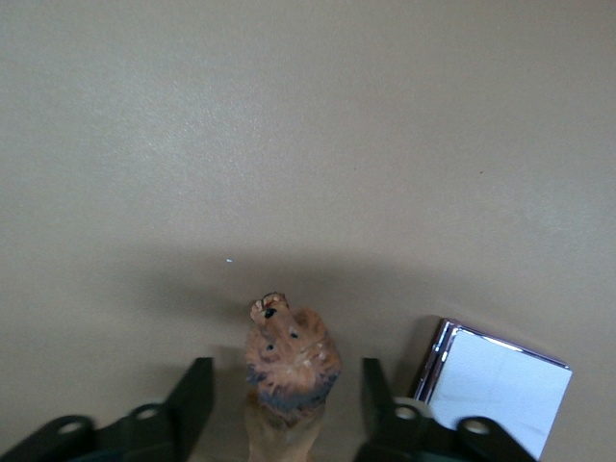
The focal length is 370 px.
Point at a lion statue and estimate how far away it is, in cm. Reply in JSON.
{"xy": [288, 372], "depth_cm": 11.6}
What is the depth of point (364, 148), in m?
0.184
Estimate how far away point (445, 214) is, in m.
0.193
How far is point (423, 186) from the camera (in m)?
0.190
